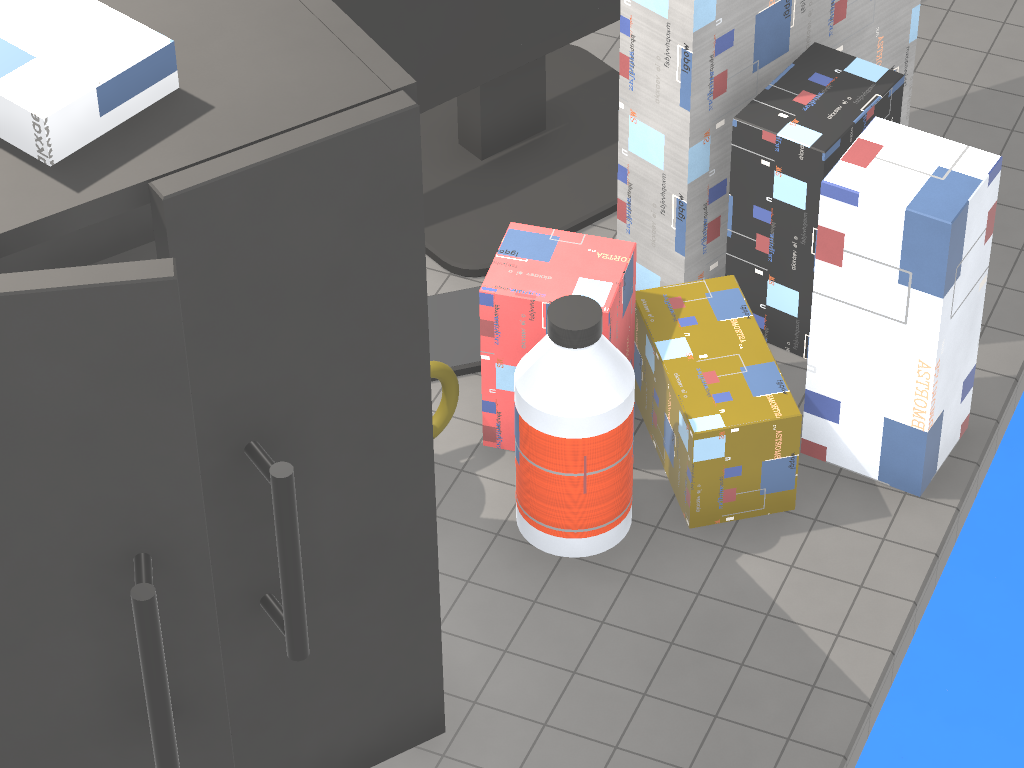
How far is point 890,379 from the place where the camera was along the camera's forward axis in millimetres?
1572

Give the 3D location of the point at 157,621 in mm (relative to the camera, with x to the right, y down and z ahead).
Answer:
(-153, 102, 1204)

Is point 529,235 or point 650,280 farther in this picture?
point 650,280

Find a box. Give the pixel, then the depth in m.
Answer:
(898, 303), 1.536 m

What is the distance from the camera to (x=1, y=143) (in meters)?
1.194

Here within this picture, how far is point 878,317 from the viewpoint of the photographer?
1.549m

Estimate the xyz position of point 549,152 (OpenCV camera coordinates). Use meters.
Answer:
(0.025, -0.154, 1.854)

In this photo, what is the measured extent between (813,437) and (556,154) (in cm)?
32.2

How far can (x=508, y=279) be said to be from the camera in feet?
5.187

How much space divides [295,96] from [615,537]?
45.1cm

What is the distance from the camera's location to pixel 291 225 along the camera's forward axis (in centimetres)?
121.2

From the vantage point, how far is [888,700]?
8.124ft

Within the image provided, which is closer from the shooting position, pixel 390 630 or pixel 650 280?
pixel 390 630

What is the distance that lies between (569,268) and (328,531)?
30.8cm

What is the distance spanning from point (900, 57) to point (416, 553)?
57.1cm

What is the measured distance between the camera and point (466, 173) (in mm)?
1838

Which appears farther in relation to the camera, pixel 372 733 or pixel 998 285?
pixel 998 285

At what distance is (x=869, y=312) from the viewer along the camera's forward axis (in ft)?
5.088
